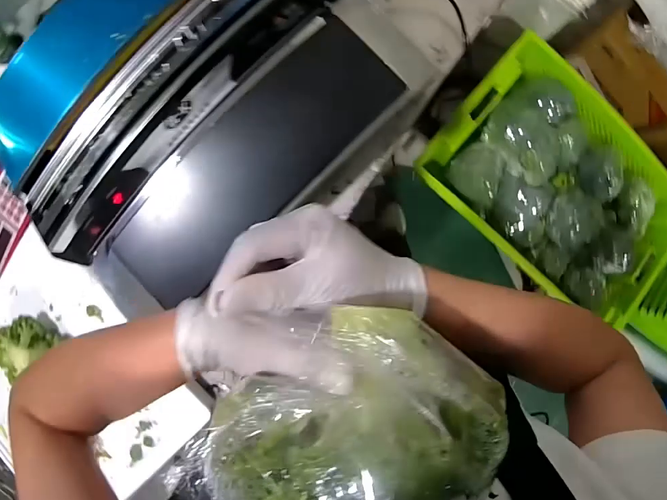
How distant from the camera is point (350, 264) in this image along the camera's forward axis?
24.1 centimetres

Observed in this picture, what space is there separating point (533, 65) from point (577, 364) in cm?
71.4

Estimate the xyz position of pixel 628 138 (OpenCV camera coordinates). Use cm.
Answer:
(68.2, -25.2, 76.1)

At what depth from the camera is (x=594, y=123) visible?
2.535ft

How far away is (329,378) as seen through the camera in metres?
0.191

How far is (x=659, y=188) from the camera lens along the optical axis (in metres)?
0.743

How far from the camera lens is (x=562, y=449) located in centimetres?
20.2

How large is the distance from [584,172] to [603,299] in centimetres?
29.8

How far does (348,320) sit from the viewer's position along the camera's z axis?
211 mm

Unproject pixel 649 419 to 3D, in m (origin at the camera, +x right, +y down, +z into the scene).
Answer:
(0.226, 0.134, 0.222)

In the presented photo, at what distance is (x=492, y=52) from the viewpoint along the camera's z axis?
1.139m

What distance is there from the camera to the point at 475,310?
26.3cm

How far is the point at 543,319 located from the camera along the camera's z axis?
10.56 inches

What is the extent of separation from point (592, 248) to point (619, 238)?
0.249 feet

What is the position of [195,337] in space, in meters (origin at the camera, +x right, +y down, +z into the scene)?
(-0.088, 0.055, 0.248)
